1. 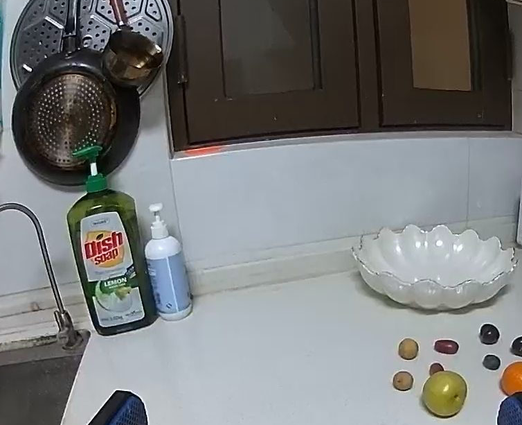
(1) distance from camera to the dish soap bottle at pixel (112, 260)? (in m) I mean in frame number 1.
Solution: 0.622
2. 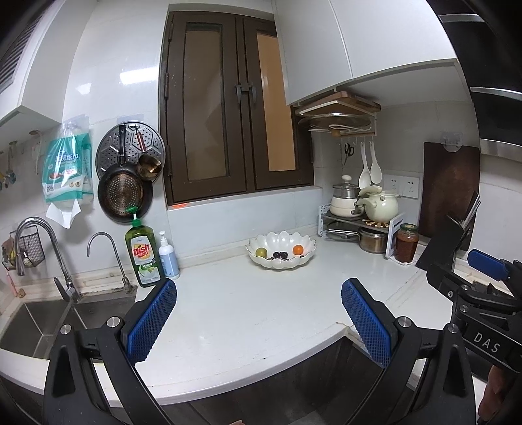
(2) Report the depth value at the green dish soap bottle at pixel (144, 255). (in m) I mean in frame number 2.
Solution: 0.621
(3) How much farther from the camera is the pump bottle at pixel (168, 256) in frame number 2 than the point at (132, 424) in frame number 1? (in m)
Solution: 0.579
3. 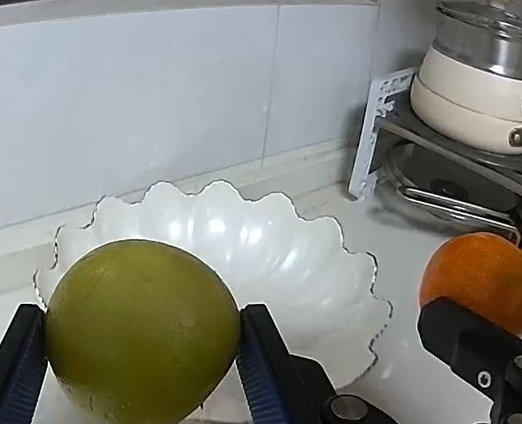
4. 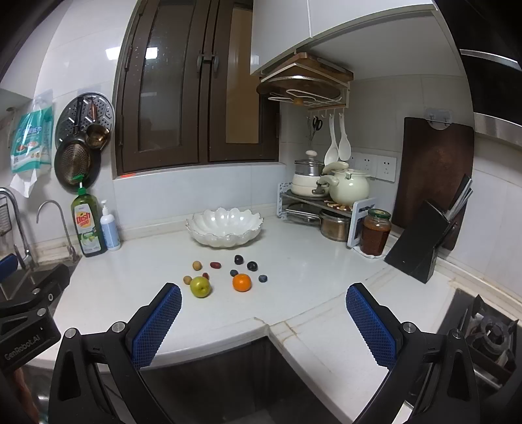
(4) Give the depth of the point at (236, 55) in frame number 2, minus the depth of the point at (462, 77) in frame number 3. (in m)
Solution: 0.219
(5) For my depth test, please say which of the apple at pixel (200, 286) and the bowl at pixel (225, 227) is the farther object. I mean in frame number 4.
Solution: bowl
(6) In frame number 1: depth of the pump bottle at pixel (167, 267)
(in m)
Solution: 0.654
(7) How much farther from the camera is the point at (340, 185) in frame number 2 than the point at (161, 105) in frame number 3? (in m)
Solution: 0.423
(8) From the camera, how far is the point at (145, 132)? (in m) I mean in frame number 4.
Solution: 0.662
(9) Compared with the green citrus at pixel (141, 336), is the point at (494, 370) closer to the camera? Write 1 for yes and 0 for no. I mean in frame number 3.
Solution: 0
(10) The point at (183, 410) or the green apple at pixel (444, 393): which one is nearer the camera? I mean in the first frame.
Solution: green apple at pixel (444, 393)
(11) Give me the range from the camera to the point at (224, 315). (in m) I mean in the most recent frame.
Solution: 0.382
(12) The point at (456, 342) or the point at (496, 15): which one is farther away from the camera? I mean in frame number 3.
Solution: point at (496, 15)
